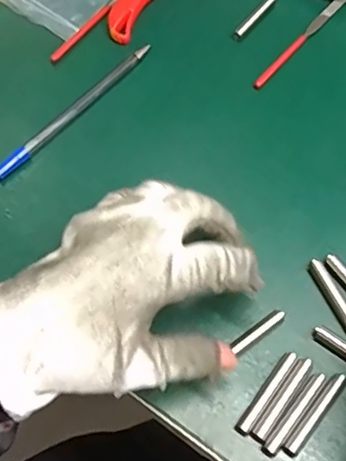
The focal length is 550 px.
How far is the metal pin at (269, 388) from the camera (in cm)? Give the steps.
Endpoints: (293, 352), (239, 433)
Actual size ~ 4.9 cm
Size in the image = sqrt((293 - 239)**2 + (433 - 352)**2) = 97 px
Distance = focal length * actual size / size in the image = 550 * 4.9 / 97 = 27.8 cm
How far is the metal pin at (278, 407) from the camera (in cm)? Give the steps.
Endpoints: (310, 360), (255, 439)
Actual size ~ 4.9 cm
Size in the image = sqrt((310 - 255)**2 + (439 - 360)**2) = 96 px
Distance = focal length * actual size / size in the image = 550 * 4.9 / 96 = 28.1 cm
